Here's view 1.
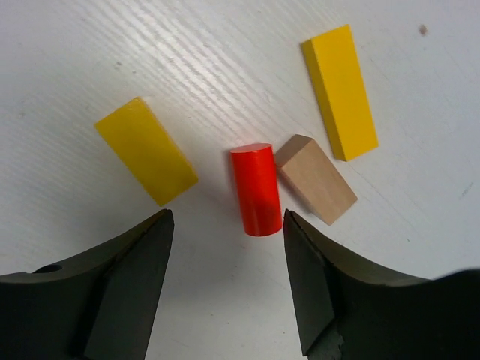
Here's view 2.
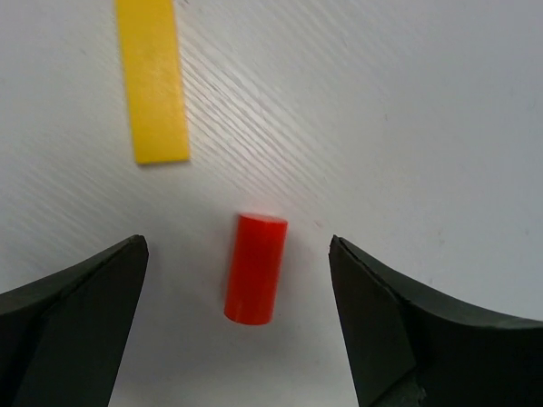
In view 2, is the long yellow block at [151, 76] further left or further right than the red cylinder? Left
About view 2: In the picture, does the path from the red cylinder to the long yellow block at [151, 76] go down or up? Up
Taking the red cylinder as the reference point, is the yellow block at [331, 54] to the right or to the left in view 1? Right
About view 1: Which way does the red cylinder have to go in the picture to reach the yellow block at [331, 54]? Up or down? Up
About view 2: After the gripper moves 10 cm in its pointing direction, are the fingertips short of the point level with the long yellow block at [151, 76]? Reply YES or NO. NO
